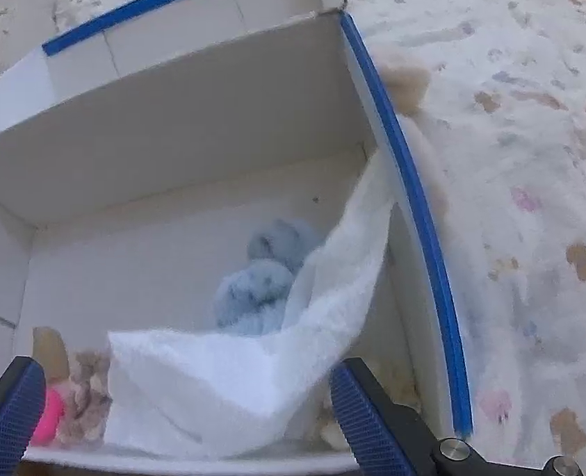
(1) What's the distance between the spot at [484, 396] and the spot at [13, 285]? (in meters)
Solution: approx. 0.390 m
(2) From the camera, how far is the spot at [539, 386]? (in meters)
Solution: approx. 0.215 m
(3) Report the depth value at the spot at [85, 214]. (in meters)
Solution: approx. 0.368 m
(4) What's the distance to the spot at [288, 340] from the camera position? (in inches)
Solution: approx. 8.2 in
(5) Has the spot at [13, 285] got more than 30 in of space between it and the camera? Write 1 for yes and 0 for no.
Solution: 0
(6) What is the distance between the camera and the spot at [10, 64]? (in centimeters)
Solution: approx. 59.7 cm
